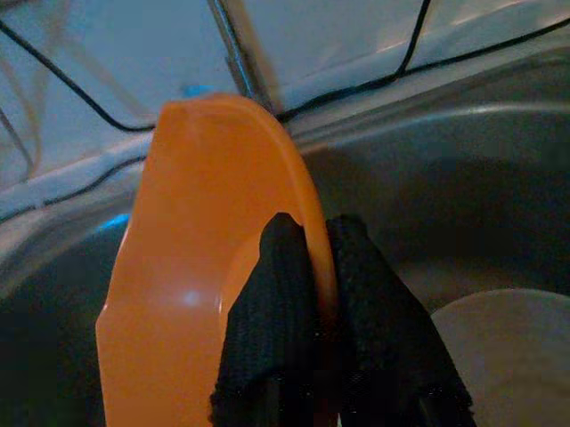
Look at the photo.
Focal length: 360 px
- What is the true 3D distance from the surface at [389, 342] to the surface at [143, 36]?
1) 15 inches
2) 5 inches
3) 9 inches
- 1) 15 inches
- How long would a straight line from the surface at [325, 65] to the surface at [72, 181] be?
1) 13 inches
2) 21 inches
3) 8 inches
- 1) 13 inches
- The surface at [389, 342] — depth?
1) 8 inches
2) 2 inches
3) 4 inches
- 2) 2 inches
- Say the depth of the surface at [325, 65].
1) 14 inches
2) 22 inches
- 1) 14 inches
